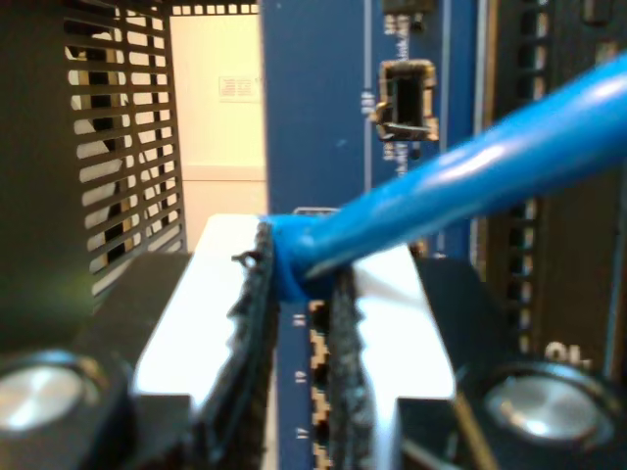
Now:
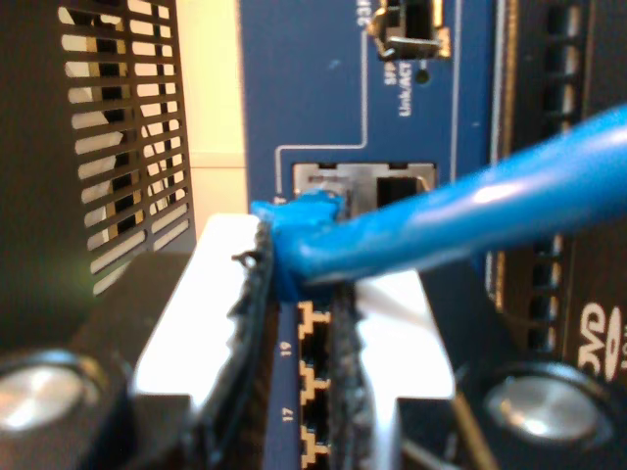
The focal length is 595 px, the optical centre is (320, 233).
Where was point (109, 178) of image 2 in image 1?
[108, 204]
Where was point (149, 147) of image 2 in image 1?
[146, 172]
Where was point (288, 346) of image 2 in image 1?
[303, 375]
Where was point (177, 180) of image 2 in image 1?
[171, 203]
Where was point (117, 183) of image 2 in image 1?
[114, 209]
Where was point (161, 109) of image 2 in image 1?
[156, 135]
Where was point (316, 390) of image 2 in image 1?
[327, 411]
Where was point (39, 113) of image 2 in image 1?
[48, 144]
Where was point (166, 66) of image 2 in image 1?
[161, 94]
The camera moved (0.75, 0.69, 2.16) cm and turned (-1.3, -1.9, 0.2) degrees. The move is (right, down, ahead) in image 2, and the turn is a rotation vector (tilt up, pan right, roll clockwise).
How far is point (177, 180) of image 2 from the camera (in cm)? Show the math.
Match in image 1: (171, 203)
Lens distortion: small
Without the rotation = (171, 203) rotated by (1.3, 1.9, -0.2) degrees = (191, 190)
Disparity in x = 191 - 177 = 14 px
Pixels from centre = 191 - 320 = -129 px
Depth = (focal length * move right - pixels from centre * move ahead) / disparity = (595 * 0.75 - (-129) * 2.16) / 14 = (446.25 - (-278.64)) / 14 = 724.89 / 14 = 51.8 cm
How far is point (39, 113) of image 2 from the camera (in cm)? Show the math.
Match in image 1: (48, 144)
Lens distortion: small
Without the rotation = (48, 144) rotated by (1.3, 1.9, -0.2) degrees = (70, 132)
Disparity in x = 70 - 39 = 31 px
Pixels from centre = 70 - 320 = -250 px
Depth = (focal length * move right - pixels from centre * move ahead) / disparity = (595 * 0.75 - (-250) * 2.16) / 31 = (446.25 - (-540)) / 31 = 986.25 / 31 = 31.8 cm
